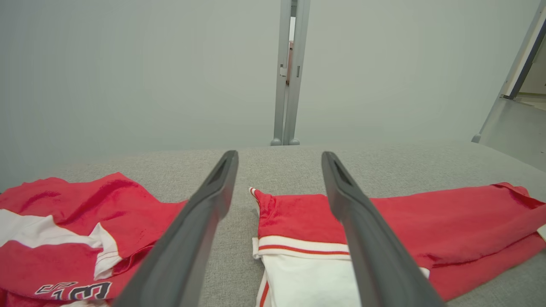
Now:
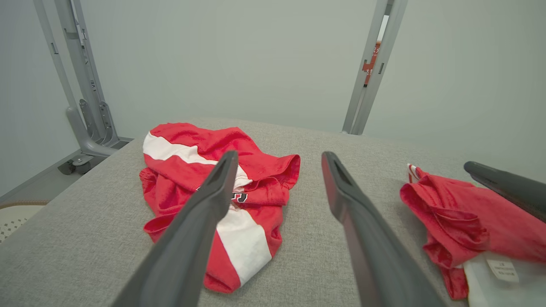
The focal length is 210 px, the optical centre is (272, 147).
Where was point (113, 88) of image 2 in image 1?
out of view
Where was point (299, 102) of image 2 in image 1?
[223, 116]
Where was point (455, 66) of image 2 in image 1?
[364, 61]
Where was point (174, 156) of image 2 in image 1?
[9, 242]
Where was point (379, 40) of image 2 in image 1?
[291, 40]
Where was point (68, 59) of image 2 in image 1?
out of view
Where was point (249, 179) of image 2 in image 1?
[118, 256]
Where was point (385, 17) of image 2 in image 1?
[292, 18]
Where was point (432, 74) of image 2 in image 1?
[345, 71]
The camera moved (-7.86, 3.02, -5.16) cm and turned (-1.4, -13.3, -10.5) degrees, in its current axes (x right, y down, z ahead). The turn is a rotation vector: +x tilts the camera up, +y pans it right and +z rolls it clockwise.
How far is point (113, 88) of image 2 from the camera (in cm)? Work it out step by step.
Same point in image 1: out of view, so can't triangulate
Estimated depth ≈ 83.3 cm
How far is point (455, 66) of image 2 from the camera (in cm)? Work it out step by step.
Same point in image 1: (364, 61)
Lens distortion: too large to triangulate
Estimated depth ≈ 65.6 cm
